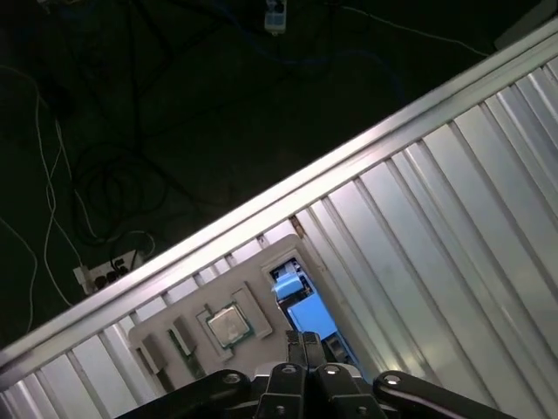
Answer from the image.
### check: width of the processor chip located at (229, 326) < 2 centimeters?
No

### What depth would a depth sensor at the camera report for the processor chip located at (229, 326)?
Approximately 34 centimeters

